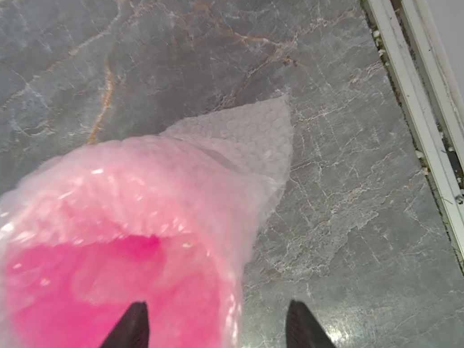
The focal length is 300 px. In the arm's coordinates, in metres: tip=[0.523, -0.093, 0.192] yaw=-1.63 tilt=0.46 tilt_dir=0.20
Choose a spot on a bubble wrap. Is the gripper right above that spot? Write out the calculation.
Bubble wrap: at (135, 218)
Spot straight below the gripper: (218, 310)
Offset right in the picture ≈ -0.029 m
Offset up in the picture ≈ 0.028 m
Picture right, in the arm's axes = (cos(yaw), sin(yaw)) = (cos(-1.63), sin(-1.63)) = (-0.059, -0.998)
Picture up, in the arm's axes = (-sin(yaw), cos(yaw)) = (0.998, -0.059)
Move = offset right × picture right + offset up × picture up = -0.029 × (-0.059, -0.998) + 0.028 × (0.998, -0.059) = (0.030, 0.027) m
Target = tip + move = (0.523, -0.093) + (0.030, 0.027) = (0.553, -0.066) m
Length of the move = √(0.030² + 0.027²) = 0.040 m
Lined up (within 0.02 m)? 0.040 ≥ 0.02, so no
